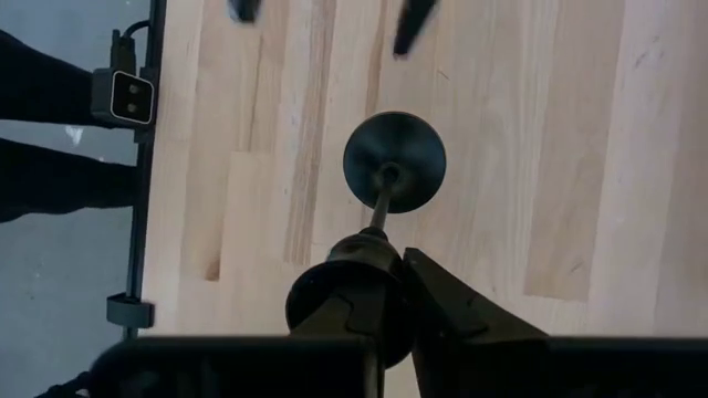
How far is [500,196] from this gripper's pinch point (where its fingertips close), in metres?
0.22

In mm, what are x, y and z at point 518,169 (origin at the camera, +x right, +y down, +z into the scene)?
(134, -27, 295)

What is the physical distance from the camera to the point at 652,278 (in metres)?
0.27

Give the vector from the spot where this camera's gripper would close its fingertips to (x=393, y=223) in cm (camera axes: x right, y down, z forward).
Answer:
(2.2, 0.1, 21.0)

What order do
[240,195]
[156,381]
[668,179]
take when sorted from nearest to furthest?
1. [156,381]
2. [668,179]
3. [240,195]

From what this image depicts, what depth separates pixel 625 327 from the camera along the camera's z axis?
27.8 centimetres

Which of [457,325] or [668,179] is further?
[668,179]

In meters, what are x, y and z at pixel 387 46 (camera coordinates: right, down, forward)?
(0.028, -0.139, 0.319)

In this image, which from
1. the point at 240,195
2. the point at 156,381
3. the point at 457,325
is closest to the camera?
the point at 156,381

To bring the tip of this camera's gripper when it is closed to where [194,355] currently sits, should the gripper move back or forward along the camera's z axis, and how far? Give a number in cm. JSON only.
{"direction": "back", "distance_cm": 7.4}

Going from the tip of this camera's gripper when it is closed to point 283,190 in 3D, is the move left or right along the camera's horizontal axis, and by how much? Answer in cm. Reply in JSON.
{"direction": "left", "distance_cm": 8.0}

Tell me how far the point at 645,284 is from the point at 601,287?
31 mm

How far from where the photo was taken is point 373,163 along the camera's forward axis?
0.21m

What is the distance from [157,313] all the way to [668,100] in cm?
50.1

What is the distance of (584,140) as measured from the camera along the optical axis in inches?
11.15

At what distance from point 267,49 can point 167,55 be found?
114 millimetres

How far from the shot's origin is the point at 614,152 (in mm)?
279

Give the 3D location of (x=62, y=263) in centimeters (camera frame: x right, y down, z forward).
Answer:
(-117.4, 24.5, 141.3)

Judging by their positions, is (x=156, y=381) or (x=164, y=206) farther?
(x=164, y=206)

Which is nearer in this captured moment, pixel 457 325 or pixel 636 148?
pixel 457 325

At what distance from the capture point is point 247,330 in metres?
0.35

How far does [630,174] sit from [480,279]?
0.463 feet

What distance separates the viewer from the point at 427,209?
0.31 metres

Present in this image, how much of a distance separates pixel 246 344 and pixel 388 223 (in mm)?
288

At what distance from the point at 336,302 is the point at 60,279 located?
1.82 meters

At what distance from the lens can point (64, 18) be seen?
148.6 centimetres

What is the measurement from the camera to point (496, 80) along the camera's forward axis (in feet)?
0.98
